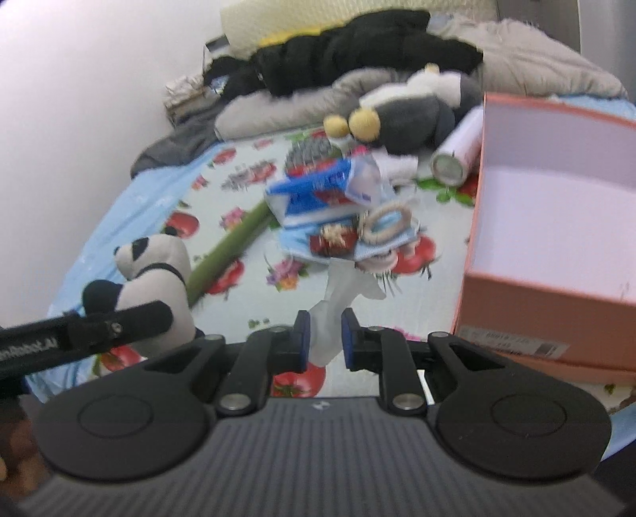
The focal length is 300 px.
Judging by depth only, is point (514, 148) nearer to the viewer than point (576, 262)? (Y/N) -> N
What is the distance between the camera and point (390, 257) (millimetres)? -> about 351 mm
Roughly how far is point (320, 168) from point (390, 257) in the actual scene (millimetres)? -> about 172 mm
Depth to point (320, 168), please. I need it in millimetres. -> about 426 mm
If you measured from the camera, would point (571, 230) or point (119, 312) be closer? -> point (119, 312)
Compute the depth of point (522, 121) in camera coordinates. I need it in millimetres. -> about 333 mm
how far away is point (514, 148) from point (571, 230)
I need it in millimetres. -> about 162 mm
